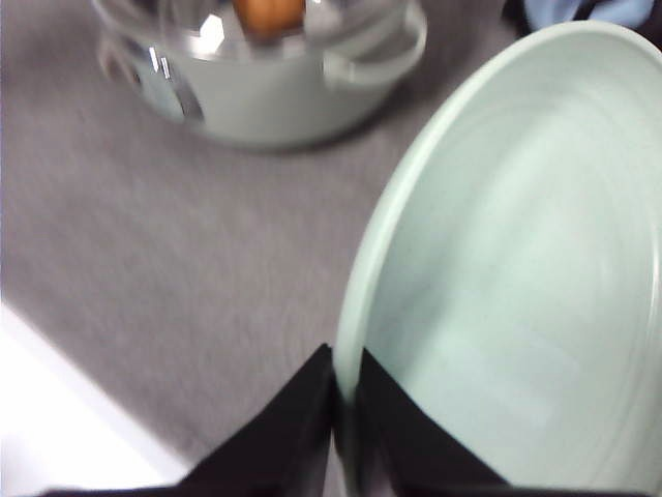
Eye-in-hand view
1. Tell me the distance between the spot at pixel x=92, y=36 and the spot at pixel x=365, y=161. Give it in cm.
roughly 27.9cm
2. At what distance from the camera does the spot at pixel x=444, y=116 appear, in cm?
11.2cm.
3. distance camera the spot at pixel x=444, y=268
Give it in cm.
15.0cm.
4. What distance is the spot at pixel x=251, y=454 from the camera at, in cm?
About 7.4cm.
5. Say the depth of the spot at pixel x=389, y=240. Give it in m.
Depth: 0.101m.
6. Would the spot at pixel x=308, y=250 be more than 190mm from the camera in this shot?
yep
